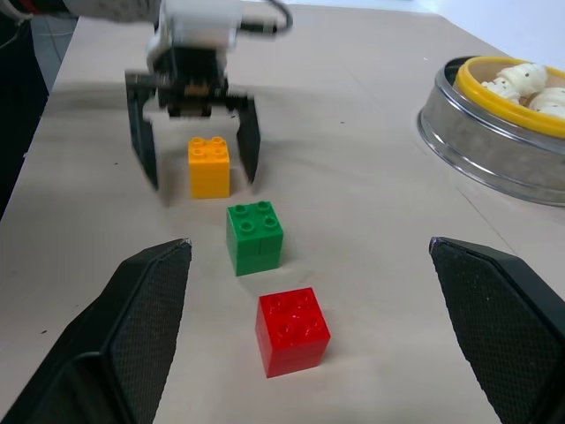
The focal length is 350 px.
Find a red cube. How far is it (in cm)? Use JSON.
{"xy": [291, 329], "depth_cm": 17.1}
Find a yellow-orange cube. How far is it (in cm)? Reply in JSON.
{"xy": [208, 155], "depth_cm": 26.0}
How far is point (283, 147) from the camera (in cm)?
33.9
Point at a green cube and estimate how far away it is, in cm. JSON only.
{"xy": [253, 230], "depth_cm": 21.5}
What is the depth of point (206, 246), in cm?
24.4
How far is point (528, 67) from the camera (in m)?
0.387
